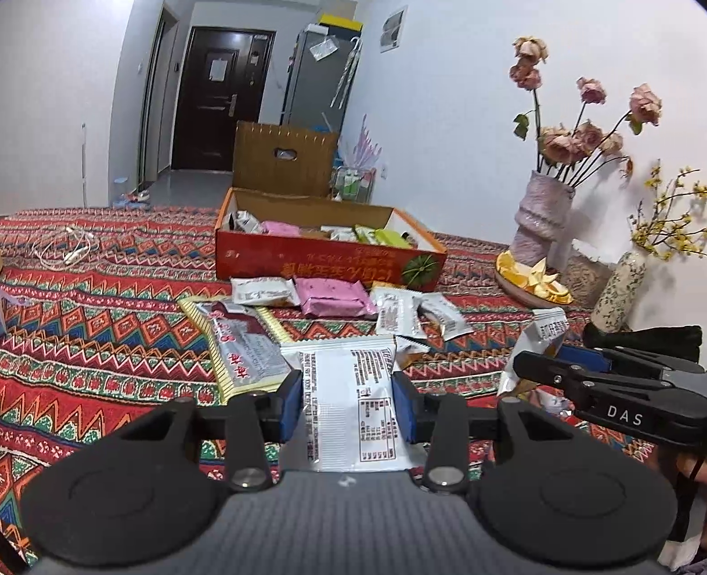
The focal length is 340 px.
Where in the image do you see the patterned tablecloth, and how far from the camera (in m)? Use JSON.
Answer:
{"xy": [102, 320], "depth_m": 0.289}

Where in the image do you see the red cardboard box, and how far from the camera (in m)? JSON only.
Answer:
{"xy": [328, 261], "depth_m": 0.441}

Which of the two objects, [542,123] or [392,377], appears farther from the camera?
[542,123]

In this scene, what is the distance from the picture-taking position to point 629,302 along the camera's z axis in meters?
0.497

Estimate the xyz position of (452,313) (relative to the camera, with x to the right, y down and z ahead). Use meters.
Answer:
(0.133, 0.035, 0.436)

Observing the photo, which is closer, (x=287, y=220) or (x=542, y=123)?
(x=287, y=220)

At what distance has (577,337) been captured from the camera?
492 millimetres

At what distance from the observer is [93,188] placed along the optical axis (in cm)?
203.7

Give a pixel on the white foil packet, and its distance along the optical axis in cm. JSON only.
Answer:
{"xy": [348, 401], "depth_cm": 13.4}

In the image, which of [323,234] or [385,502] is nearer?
[385,502]

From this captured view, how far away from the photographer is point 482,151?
3.732 feet

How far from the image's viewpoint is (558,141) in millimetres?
518

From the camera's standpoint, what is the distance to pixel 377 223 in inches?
26.50

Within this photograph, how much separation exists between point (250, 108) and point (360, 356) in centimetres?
477.8

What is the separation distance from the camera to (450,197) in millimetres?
1337

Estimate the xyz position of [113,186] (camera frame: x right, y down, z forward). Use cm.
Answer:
(-199.9, -86.4, 220.8)

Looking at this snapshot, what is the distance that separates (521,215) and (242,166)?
945 millimetres

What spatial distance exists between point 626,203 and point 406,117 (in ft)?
4.560

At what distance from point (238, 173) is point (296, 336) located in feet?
3.239

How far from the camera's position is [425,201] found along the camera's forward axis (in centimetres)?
152.9
